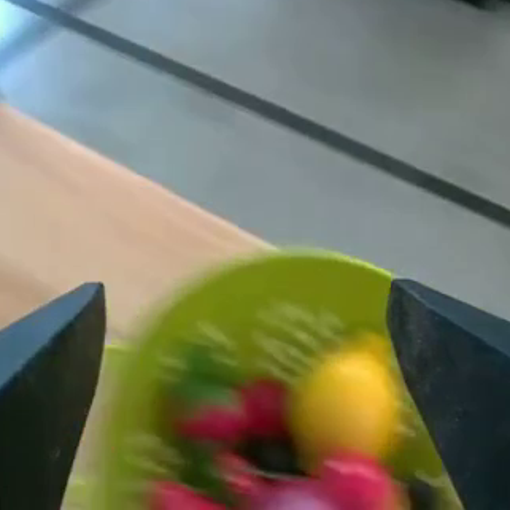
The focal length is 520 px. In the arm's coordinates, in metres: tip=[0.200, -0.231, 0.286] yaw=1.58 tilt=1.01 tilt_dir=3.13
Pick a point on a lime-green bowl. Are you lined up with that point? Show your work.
Lime-green bowl: at (285, 302)
Going straight down, the gripper lands at: (227, 438)
Error right in the picture: about 0.027 m
Error up in the picture: about 0.060 m
Picture right, in the arm's axes = (cos(yaw), sin(yaw)) = (cos(1.58), sin(1.58)) = (-0.009, 1.000)
Picture up, in the arm's axes = (-sin(yaw), cos(yaw)) = (-1.000, -0.009)
Move = error right * picture right + error up * picture up = 0.027 * (-0.009, 1.000) + 0.060 * (-1.000, -0.009) = (-0.060, 0.026) m
New position = tip + move = (0.200, -0.231) + (-0.060, 0.026) = (0.140, -0.205) m
Distance to move = sqrt((-0.060)^2 + 0.026^2) = 0.065 m
Lined up (within 0.02 m)? 0.065 >= 0.02, so no
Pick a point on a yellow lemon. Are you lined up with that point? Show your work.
Yellow lemon: at (345, 401)
Going straight down, the gripper lands at: (227, 438)
Error right in the picture: about 0.046 m
Error up in the picture: about 0.016 m
Picture right, in the arm's axes = (cos(yaw), sin(yaw)) = (cos(1.58), sin(1.58)) = (-0.009, 1.000)
Picture up, in the arm's axes = (-sin(yaw), cos(yaw)) = (-1.000, -0.009)
Move = error right * picture right + error up * picture up = 0.046 * (-0.009, 1.000) + 0.016 * (-1.000, -0.009) = (-0.016, 0.046) m
New position = tip + move = (0.200, -0.231) + (-0.016, 0.046) = (0.184, -0.185) m
Distance to move = sqrt((-0.016)^2 + 0.046^2) = 0.049 m
Lined up (within 0.02 m)? 0.049 >= 0.02, so no
